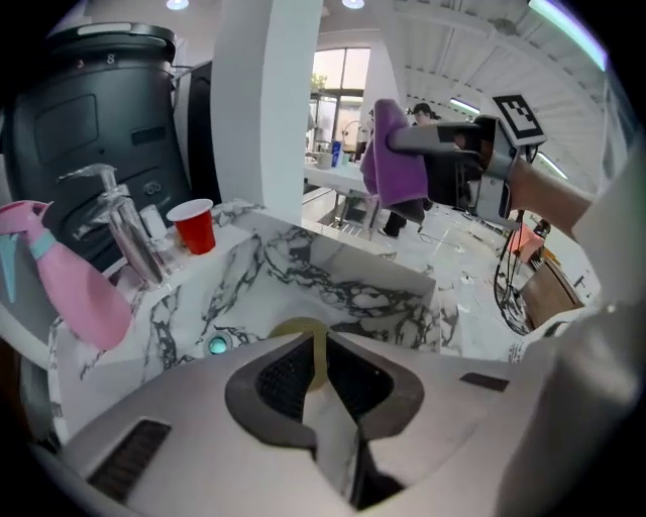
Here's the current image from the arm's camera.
Query: Depth of the point at [420, 212] from the viewer? Answer in a sentence.
Result: In this image, the depth of the point at [420, 212] is roughly 18.8 centimeters.
Query: Is the point at [254, 132] nearer to the camera than the point at [292, 173], or the other way round? Answer in a sentence.
Result: Of the point at [292, 173] and the point at [254, 132], the shallower in depth is the point at [254, 132].
Query: What's the camera depth reading for the point at [297, 135]? Answer in a sentence.
Result: The z-distance from the camera to the point at [297, 135] is 38.7 centimeters.
Query: If I'm looking through this camera, how far away is the point at [219, 311]? Answer in a sentence.
Result: Measured from the camera, the point at [219, 311] is 26.0 centimeters away.
Query: camera distance: the point at [318, 310] less than the point at [401, 206]?
Result: no
Query: Using depth, how far is the point at [420, 212] from the point at [401, 206]? Answer in a sentence.
Result: Going straight from the point at [420, 212] to the point at [401, 206] covers 3.0 centimeters.
